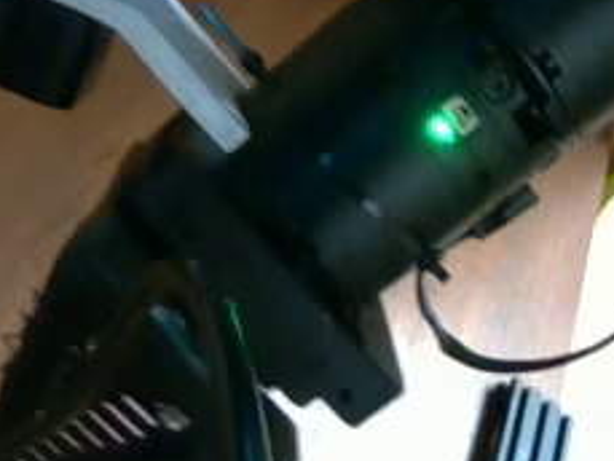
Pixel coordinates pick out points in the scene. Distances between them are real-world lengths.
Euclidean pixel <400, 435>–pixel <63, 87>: 43.4 cm
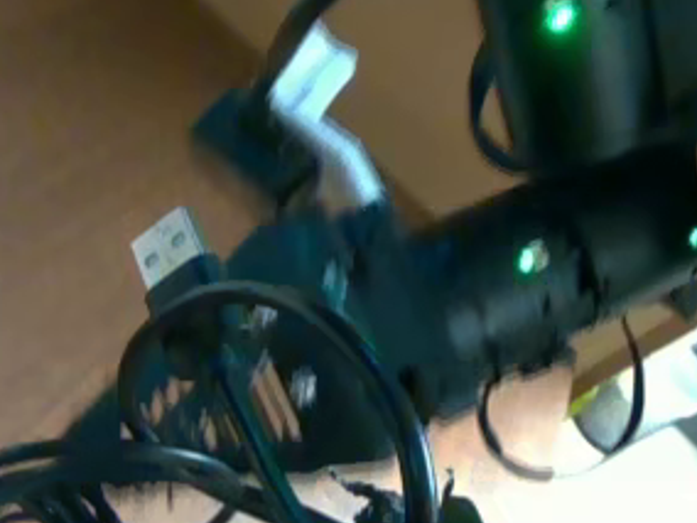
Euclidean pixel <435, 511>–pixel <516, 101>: 17.8 cm
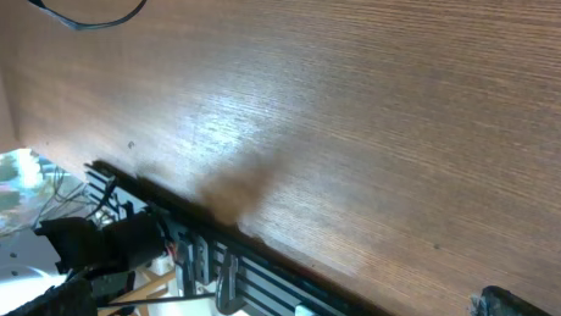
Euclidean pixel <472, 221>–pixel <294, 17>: 20.7 cm
